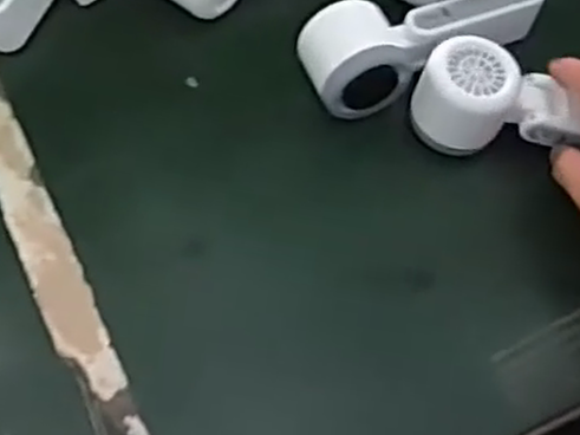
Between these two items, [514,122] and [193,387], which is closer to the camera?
[193,387]

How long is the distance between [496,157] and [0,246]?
300 millimetres

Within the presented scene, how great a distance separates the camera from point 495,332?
0.520 m

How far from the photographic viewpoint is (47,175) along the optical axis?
545mm

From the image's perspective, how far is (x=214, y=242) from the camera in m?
0.530

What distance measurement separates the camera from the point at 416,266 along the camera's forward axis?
53.6 centimetres

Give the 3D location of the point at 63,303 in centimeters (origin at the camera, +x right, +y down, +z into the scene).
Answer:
(-12.5, 4.7, 50.8)

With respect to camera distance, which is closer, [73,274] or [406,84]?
[73,274]

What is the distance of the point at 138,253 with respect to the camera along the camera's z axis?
1.722 feet

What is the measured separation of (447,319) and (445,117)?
0.119 metres

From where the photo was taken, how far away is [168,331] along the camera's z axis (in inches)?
19.76

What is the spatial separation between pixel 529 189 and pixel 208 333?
0.210 meters

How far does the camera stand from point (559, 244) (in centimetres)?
53.7

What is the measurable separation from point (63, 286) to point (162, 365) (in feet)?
0.238

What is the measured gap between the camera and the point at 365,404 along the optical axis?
0.504 meters

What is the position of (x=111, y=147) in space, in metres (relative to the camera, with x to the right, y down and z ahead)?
(-0.109, -0.043, 0.561)

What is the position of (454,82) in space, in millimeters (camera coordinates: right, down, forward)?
(97, -80, 535)

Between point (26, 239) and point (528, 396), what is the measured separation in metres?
0.294

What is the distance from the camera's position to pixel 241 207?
1.784 ft

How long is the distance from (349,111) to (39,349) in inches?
9.03
